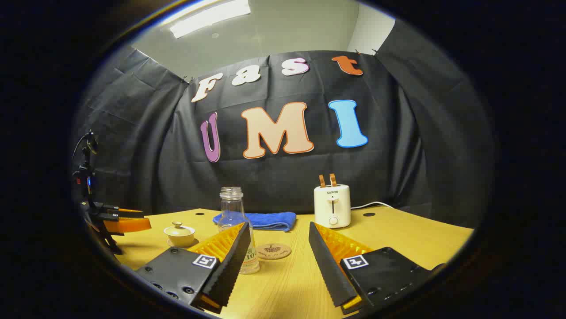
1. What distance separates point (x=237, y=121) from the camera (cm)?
81.3 centimeters
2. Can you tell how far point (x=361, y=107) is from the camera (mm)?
624 millimeters
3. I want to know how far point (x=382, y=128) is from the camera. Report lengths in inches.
22.8 inches
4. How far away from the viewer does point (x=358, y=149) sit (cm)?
61.6 centimeters
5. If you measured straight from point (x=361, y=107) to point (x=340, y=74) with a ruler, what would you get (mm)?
307 millimeters
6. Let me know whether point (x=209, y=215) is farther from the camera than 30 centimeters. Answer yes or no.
yes
